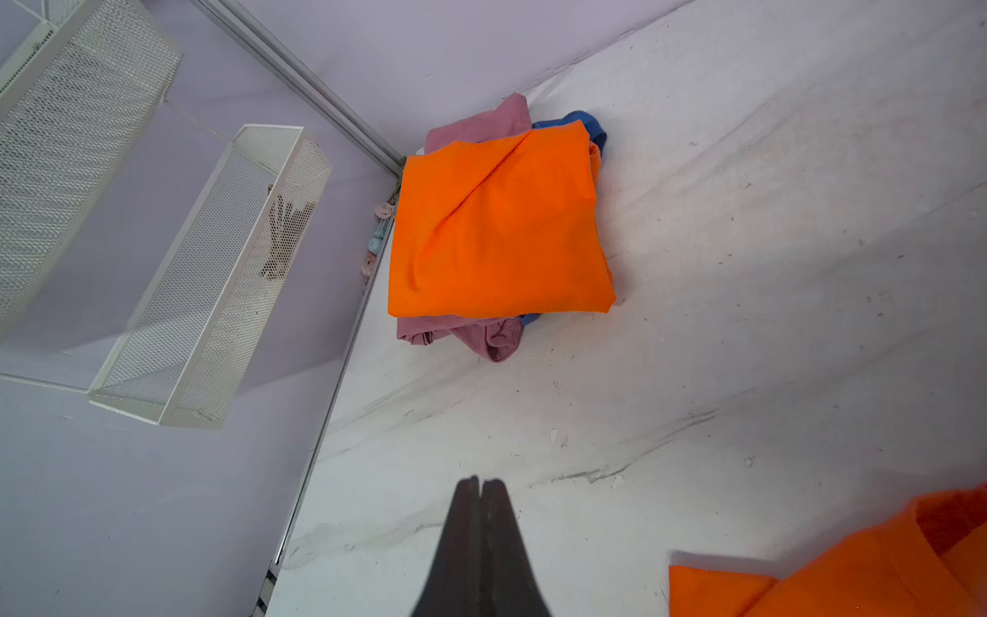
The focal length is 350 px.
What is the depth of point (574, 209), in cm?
29.0
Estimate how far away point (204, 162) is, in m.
0.447
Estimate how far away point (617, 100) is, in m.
0.367
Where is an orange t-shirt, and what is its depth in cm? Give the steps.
Position in the image: (495, 251)
Opposite edges: (493, 140), (502, 316)
Apparent size = sqrt((502 - 493)^2 + (316 - 140)^2) = 176 px
Real size ≈ 15.5 cm
Depth = focal length * real size / apparent size = 350 * 15.5 / 176 = 30.8 cm
